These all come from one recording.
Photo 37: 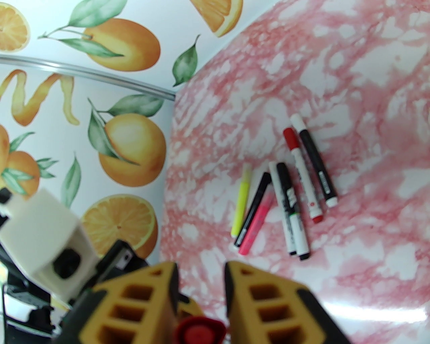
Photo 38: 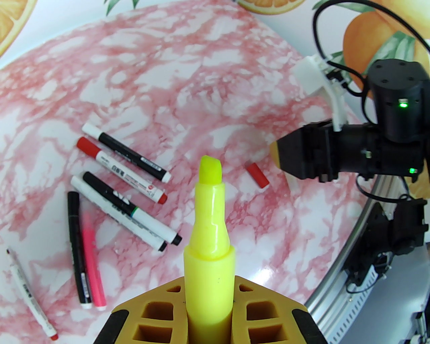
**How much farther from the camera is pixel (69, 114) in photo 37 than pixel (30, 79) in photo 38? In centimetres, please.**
41.0 cm

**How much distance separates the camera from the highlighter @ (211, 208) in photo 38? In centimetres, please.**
approximately 5.9 cm

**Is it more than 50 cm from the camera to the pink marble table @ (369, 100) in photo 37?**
no

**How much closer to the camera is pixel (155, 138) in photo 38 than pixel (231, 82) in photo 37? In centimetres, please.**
18.8 cm

